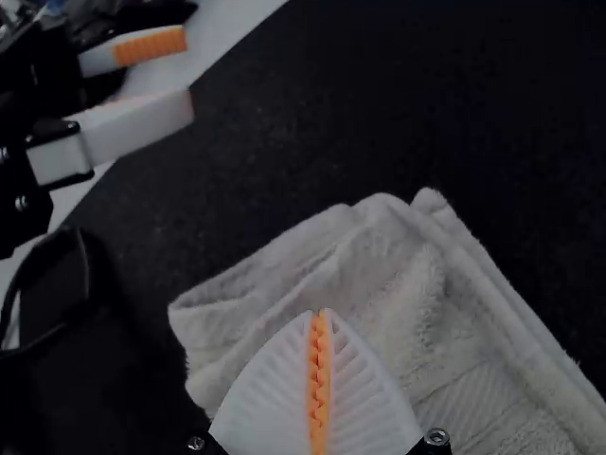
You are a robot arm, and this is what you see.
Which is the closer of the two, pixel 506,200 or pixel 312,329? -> pixel 312,329
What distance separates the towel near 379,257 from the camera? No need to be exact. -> approximately 0.18 m
